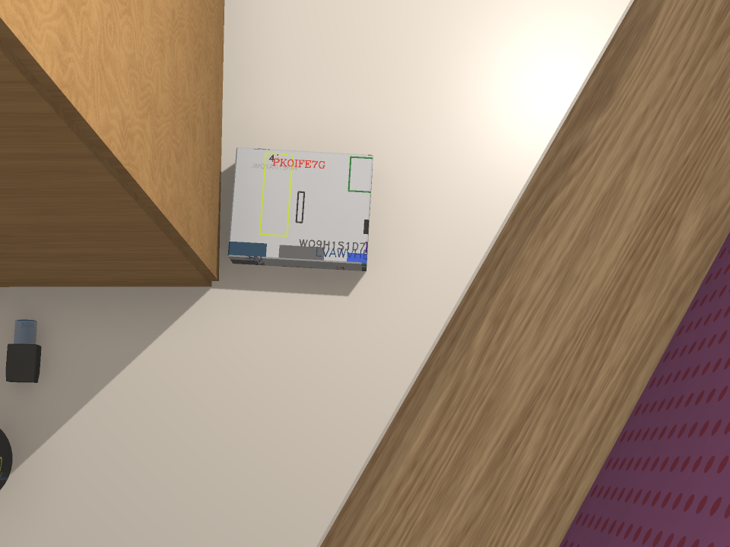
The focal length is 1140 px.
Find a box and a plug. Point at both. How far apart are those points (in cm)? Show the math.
Box: pixel (300, 209), depth: about 68.9 cm
Plug: pixel (23, 353), depth: about 69.1 cm
Gap across the image: about 18.9 cm
Depth gap = 69.1 - 68.9 = 0.2 cm
Straight-line distance = sqrt(gap across the image^2 + depth gap^2) = sqrt(18.9^2 + 0.2^2) = 18.9 cm
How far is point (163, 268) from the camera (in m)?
0.642
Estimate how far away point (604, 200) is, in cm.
148.3
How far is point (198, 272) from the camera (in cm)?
65.5
